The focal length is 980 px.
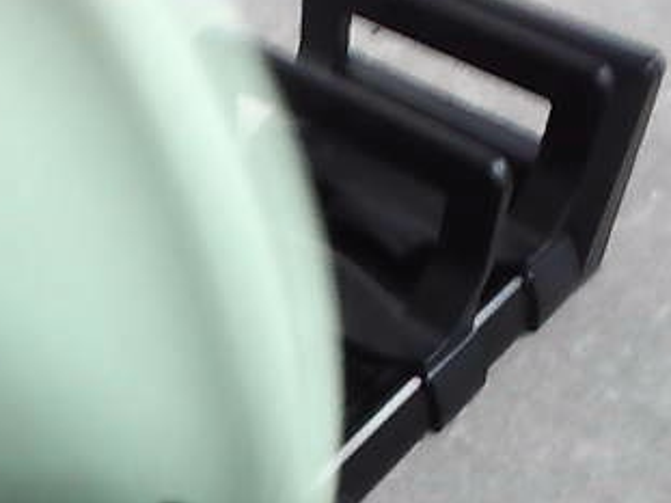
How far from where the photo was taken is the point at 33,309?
0.144 m

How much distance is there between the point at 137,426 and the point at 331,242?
0.179 m

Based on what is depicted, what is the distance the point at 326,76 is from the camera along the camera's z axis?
28.1 cm

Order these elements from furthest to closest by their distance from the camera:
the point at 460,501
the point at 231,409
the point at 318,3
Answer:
the point at 318,3, the point at 460,501, the point at 231,409

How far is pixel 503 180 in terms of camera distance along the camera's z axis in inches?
9.82

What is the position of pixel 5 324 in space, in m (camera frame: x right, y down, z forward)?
(-0.051, 0.011, 0.148)

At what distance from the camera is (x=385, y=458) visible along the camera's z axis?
265 millimetres

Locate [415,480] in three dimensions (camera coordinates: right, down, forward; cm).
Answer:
(2.2, 6.4, 27.1)

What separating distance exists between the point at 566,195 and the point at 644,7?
18.4 centimetres

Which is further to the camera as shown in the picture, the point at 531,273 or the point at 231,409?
the point at 531,273

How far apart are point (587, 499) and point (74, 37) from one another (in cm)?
19.6

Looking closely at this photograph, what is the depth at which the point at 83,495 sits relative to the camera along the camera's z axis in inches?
5.66

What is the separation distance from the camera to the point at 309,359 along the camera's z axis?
0.232 metres

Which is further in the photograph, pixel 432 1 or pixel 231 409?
pixel 432 1

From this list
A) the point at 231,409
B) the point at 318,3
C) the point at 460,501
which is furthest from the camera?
the point at 318,3

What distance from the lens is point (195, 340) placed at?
0.129 meters

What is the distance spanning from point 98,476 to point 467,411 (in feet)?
0.544

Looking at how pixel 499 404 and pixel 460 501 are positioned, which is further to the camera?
pixel 499 404

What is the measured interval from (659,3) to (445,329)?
242 millimetres

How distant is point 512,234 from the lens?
30.2 cm

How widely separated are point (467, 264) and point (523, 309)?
0.139ft

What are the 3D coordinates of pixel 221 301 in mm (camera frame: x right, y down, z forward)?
(-15, 6, 125)

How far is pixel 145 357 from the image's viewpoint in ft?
0.438
